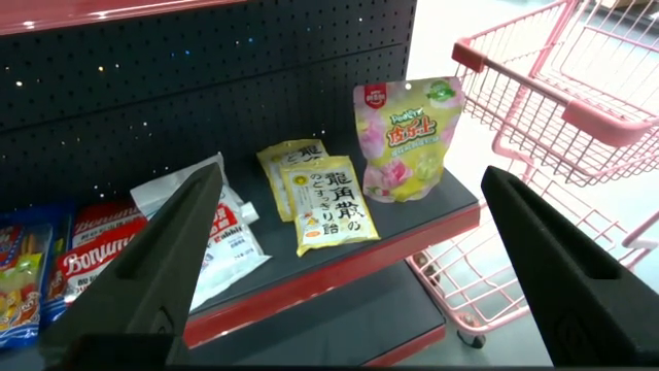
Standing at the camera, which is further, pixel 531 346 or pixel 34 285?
pixel 531 346

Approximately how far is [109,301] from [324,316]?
84.2 centimetres

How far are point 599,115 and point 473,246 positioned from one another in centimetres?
80.1

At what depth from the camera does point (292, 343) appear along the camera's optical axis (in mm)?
820

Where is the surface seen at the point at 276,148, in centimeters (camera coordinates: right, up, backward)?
(-9.7, 8.9, -68.3)

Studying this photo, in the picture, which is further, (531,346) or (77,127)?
(531,346)

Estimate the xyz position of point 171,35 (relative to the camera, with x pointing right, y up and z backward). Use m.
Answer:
(-0.227, 0.235, -0.500)

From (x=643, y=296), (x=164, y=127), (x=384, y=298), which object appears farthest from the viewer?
(x=384, y=298)

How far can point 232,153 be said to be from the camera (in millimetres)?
664

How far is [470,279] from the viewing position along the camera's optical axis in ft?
3.39

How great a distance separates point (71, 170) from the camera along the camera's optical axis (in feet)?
1.83

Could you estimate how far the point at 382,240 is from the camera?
1.787ft

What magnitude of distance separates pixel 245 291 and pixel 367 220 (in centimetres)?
21.7

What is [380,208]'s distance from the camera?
0.59 meters

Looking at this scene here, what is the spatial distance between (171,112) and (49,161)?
19.9 cm

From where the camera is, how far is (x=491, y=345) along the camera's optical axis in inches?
36.41

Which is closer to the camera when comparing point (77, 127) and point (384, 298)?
point (77, 127)

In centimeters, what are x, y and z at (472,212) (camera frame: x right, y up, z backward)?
(26.2, -3.4, -59.5)

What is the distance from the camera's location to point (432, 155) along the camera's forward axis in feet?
1.82

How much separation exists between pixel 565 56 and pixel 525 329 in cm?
72.9

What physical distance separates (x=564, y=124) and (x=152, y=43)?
595mm

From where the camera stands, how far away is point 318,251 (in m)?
0.53

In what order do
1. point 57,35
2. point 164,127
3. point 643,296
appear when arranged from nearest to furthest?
point 643,296 < point 57,35 < point 164,127
